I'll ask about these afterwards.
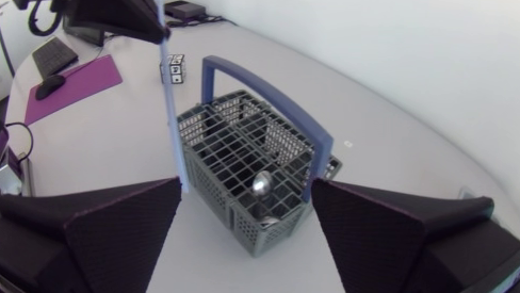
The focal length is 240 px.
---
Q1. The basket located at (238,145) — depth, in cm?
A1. about 33.0 cm

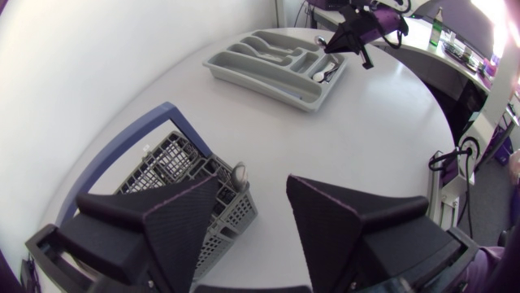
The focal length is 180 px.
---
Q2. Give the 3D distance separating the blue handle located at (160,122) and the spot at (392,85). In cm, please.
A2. about 59.6 cm

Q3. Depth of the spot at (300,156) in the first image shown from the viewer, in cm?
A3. about 32.2 cm

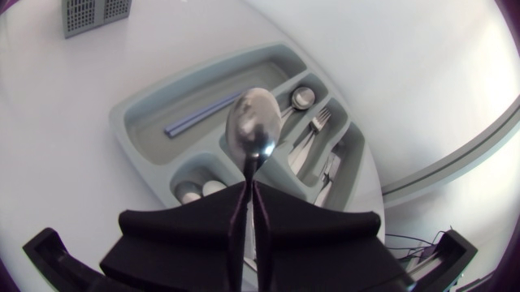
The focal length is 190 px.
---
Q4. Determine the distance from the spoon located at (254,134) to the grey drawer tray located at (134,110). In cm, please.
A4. about 15.0 cm

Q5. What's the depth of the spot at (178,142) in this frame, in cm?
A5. about 20.3 cm

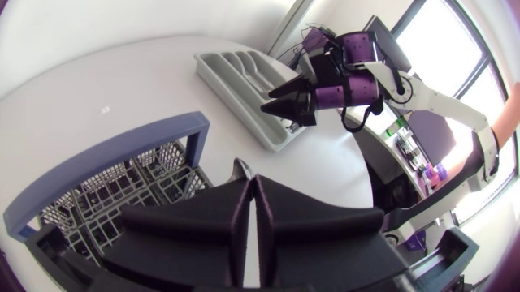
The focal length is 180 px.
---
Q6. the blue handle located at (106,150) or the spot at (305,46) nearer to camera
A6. the blue handle located at (106,150)

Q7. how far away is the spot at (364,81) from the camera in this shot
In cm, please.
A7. about 23.7 cm

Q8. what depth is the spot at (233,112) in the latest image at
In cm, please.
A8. about 48.0 cm

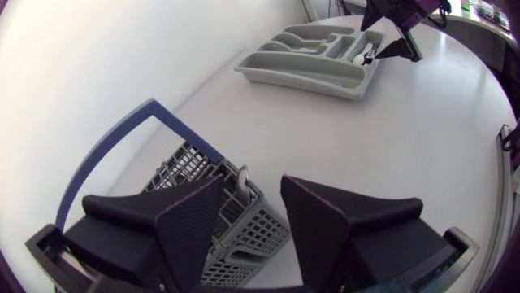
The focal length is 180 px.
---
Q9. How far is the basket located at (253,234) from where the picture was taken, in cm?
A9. about 14.1 cm

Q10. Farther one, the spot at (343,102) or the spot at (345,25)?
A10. the spot at (345,25)

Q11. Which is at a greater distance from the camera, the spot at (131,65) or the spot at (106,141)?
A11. the spot at (131,65)

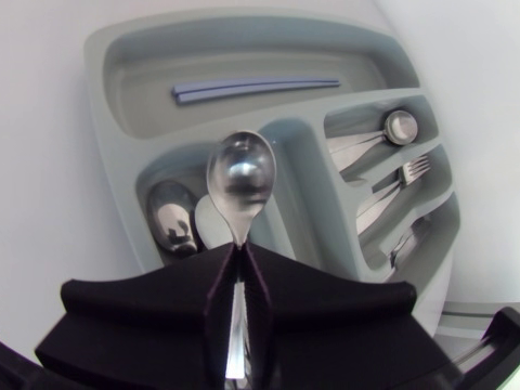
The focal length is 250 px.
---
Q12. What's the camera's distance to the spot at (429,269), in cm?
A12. about 21.8 cm

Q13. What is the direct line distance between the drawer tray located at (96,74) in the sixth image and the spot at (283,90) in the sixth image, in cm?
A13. about 14.9 cm

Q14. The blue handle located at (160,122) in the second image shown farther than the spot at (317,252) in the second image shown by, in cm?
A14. about 8.2 cm

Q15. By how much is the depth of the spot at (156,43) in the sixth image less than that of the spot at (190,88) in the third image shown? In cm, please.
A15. 10.0 cm

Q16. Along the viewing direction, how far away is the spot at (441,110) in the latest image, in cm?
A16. about 42.2 cm

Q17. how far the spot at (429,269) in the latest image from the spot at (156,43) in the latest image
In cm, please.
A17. about 32.7 cm

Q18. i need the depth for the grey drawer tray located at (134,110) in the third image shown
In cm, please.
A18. about 16.3 cm

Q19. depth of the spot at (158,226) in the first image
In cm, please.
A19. about 8.4 cm

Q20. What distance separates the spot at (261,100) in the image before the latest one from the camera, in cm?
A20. about 43.5 cm

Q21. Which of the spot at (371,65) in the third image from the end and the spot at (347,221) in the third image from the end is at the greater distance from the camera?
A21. the spot at (371,65) in the third image from the end

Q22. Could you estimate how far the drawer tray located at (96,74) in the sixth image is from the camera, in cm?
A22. about 10.0 cm

